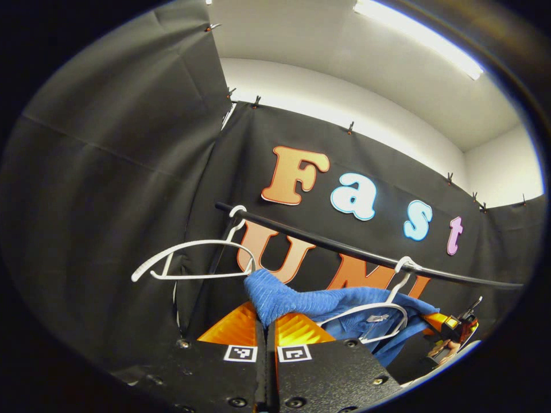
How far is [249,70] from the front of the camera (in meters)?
1.12

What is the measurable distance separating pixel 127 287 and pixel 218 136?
1.03 meters

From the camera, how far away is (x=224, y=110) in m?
1.03

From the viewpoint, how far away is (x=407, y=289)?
63.1 centimetres

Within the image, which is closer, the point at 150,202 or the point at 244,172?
the point at 150,202

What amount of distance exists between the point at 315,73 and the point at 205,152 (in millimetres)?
1182

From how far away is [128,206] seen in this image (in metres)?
0.48

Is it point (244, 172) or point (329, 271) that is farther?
point (244, 172)

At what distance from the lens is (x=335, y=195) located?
32.46 inches

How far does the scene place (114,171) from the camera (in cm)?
38.4

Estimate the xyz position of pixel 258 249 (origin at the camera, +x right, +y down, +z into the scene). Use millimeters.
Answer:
(-73, 212, 780)

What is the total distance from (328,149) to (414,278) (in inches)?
35.05

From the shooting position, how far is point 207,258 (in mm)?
854

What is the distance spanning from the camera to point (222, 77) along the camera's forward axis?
2.526 ft

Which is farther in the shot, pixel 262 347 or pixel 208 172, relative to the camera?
pixel 208 172

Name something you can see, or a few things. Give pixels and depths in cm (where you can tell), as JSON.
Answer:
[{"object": "black rail", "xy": [337, 246], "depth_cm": 28.0}, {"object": "white hanger", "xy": [394, 291]}]

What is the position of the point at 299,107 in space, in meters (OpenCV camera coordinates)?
(0.170, -0.755, 1.062)

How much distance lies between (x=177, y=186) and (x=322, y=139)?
80.8 centimetres
